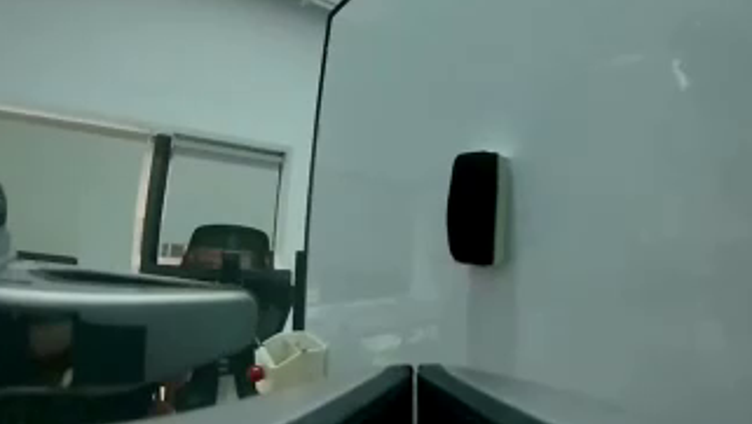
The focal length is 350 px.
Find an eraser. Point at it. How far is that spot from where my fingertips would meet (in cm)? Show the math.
Where the fingertips would meet: pixel (384, 356), depth ≈ 10.7 cm
Eraser: pixel (472, 212), depth ≈ 34.9 cm
Forward = object depth − fingertip depth = 34.9 − 10.7 = 24.2 cm
Right of the fingertips ≈ 7.2 cm
Down from the fingertips ≈ -3.1 cm
Straight-line distance = √(forward² + right² + down²) = √(24.2² + 7.2² + (-3.1)²) = 25.4 cm
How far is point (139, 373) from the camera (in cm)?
8.5
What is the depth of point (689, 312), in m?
0.200
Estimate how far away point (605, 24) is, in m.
0.274
